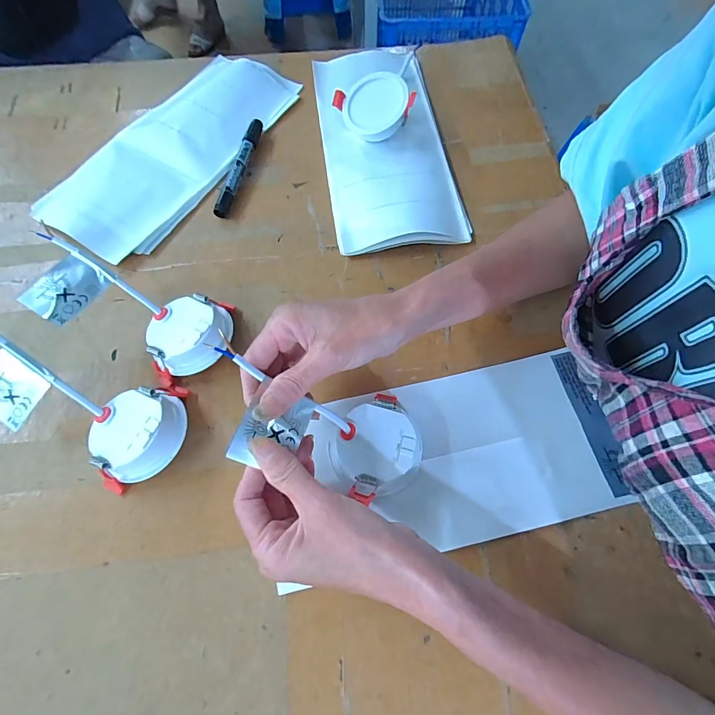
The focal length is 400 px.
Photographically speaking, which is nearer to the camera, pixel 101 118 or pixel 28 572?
pixel 28 572

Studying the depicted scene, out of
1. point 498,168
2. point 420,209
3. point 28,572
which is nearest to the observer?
point 28,572

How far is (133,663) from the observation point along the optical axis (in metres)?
0.26

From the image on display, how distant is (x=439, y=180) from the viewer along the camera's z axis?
41.7 centimetres

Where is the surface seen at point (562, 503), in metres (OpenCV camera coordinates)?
(0.153, 0.109, 0.297)

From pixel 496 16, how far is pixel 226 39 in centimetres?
144.8

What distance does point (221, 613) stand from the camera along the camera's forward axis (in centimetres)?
27.4

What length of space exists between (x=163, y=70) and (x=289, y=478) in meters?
0.57

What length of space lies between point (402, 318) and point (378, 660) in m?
0.23

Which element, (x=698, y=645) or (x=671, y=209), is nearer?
(x=671, y=209)

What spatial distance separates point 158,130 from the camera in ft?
1.47

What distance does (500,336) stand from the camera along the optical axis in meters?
0.36

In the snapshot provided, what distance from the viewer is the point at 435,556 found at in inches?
8.80

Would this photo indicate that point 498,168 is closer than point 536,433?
No

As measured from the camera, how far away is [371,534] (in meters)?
0.21

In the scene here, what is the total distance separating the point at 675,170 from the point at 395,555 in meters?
0.24

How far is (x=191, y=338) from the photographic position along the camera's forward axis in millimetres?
318

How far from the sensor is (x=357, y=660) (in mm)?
261

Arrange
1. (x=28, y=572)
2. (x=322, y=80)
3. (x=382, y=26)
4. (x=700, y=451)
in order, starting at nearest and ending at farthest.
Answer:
1. (x=700, y=451)
2. (x=28, y=572)
3. (x=322, y=80)
4. (x=382, y=26)

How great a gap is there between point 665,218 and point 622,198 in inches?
1.35

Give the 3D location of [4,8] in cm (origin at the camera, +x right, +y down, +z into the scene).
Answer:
(-70.4, -69.6, 79.0)

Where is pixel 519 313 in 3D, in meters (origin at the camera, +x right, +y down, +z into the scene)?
(0.150, -0.041, 0.367)

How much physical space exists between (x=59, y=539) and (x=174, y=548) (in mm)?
85
